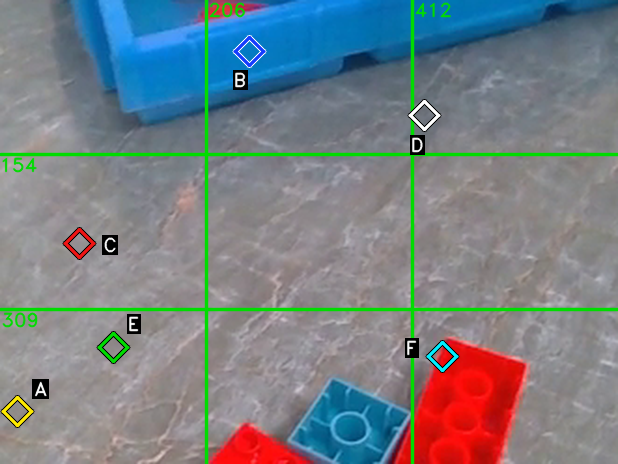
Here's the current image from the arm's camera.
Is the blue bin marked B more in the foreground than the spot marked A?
No.

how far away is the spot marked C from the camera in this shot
346mm.

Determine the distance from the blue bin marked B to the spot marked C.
139mm.

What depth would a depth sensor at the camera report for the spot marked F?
274mm.

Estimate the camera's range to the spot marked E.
299mm.

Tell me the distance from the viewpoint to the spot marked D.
430mm.

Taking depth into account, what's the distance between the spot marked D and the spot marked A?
272mm.

